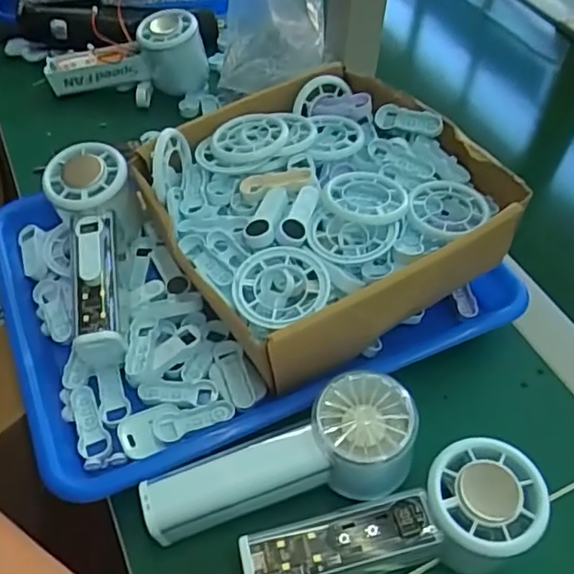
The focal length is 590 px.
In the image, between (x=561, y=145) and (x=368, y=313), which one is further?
(x=561, y=145)

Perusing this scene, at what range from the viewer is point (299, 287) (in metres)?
0.357

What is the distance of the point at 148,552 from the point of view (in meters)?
0.327

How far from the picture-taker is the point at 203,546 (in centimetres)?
32.7

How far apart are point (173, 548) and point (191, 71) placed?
0.430 metres

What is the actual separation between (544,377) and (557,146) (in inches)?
19.24

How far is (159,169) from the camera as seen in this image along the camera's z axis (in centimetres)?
39.4

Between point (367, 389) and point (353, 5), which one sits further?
point (353, 5)

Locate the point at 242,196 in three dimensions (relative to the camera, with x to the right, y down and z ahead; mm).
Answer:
(-31, -62, 408)

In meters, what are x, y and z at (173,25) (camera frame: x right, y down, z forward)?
(-0.103, -0.239, 0.539)

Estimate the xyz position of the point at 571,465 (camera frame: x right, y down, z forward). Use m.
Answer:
(0.174, 0.110, 0.363)

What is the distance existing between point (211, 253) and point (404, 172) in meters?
0.148

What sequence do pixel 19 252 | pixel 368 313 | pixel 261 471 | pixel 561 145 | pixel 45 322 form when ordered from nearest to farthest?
1. pixel 261 471
2. pixel 368 313
3. pixel 45 322
4. pixel 19 252
5. pixel 561 145

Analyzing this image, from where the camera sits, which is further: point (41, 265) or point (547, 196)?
point (547, 196)

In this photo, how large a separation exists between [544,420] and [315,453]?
16.3 cm

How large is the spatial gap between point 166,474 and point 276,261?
13.9cm

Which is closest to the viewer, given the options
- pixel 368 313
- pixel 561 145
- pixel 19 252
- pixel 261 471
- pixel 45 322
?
pixel 261 471

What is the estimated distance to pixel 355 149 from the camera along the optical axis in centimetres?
42.2

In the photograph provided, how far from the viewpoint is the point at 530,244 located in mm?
871

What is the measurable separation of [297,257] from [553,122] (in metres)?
0.547

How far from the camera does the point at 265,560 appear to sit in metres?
0.296

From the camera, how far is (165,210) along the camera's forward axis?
39.5 centimetres

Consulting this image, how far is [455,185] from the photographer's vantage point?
40.5cm
